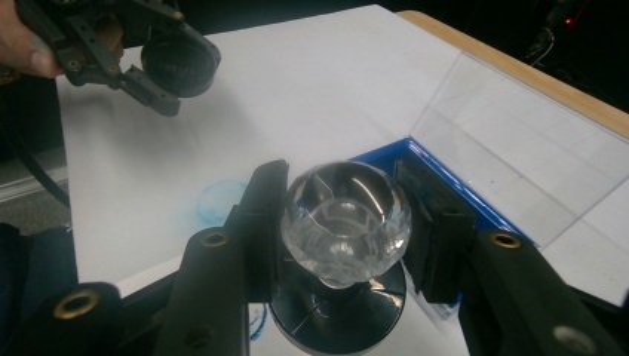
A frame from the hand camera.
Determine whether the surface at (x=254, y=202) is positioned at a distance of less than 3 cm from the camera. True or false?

False.

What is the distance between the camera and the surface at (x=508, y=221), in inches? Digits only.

9.0

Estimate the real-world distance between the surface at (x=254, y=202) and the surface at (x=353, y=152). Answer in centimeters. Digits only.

22.8

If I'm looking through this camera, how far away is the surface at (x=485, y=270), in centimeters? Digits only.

6.4

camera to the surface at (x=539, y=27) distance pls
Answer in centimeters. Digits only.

158.1

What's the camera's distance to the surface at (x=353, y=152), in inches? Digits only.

11.8

